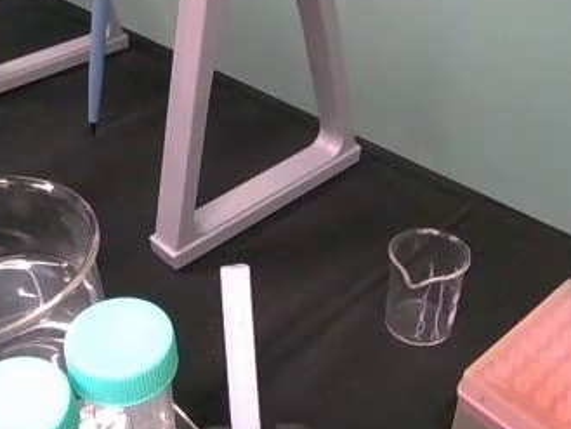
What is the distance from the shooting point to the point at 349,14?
80.7 centimetres

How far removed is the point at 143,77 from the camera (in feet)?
1.92

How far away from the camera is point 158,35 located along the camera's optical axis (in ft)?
3.56

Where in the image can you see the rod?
[242, 405]

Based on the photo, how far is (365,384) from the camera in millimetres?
343

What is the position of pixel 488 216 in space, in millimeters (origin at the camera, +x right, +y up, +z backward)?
(125, -1, -441)

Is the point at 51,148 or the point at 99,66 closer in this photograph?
the point at 99,66

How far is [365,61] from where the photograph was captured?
2.704 ft

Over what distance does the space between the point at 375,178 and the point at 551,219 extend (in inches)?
14.08

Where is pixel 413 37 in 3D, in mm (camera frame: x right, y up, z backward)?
(138, 193, -760)

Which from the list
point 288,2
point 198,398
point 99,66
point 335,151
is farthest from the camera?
point 288,2

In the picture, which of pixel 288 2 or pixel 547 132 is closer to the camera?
pixel 547 132

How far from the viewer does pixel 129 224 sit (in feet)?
1.42

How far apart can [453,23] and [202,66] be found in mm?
443

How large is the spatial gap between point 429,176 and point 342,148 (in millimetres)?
61

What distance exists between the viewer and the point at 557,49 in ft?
2.15

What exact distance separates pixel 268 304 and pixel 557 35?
42.8 cm

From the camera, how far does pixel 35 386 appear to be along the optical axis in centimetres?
18.9
